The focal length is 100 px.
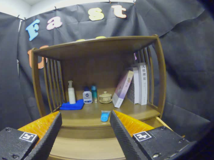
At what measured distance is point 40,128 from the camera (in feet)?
0.246

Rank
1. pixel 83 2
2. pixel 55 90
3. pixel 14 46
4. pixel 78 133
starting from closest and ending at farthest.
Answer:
pixel 78 133, pixel 55 90, pixel 14 46, pixel 83 2

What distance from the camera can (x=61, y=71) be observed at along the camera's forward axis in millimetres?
626

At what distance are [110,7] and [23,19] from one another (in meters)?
1.362

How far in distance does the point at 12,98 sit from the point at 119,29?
157.8 cm

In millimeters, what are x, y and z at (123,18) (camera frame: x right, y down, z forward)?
(273, -903, 1013)

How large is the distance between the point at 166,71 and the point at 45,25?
1.615m

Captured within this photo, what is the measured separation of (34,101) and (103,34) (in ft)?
4.107

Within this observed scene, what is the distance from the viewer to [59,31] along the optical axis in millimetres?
940

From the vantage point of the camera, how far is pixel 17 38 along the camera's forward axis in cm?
75.9

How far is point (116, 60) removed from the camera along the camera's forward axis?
2.239ft

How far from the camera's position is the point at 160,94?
376mm

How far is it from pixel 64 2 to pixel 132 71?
1.573 meters

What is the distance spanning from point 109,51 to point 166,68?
2.385ft

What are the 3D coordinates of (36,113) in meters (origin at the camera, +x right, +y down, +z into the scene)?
(-0.839, 0.504, 0.903)

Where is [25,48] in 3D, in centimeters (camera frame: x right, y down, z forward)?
(-98.8, -44.1, 83.1)

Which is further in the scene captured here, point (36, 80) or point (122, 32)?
point (122, 32)

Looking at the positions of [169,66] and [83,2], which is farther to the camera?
[83,2]

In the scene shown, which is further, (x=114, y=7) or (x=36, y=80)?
(x=114, y=7)

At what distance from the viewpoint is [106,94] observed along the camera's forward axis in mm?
636

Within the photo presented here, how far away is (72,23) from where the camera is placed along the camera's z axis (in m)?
0.958

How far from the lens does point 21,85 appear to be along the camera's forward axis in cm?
83.4

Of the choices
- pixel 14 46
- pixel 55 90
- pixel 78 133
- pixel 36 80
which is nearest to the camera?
pixel 36 80
